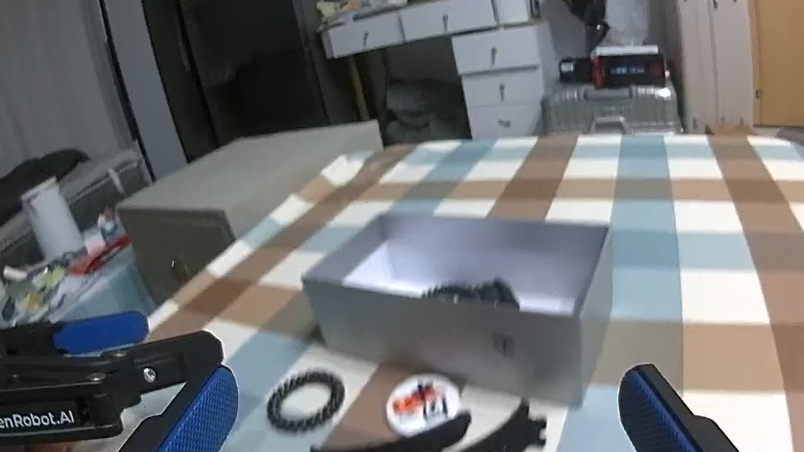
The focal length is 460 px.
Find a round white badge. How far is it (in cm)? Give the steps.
Location: (419, 403)
Edge pixels: (386, 416), (456, 387)
Span in the image = sqrt((456 - 386)^2 + (416 - 387)^2) = 76 px
Real span: about 4.4 cm
Distance = focal length * real span / span in the image = 460 * 4.4 / 76 = 26.6 cm
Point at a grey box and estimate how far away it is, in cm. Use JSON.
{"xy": [365, 292], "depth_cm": 26.4}
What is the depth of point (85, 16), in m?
2.302
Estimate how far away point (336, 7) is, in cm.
200.3
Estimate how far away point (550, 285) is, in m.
0.313
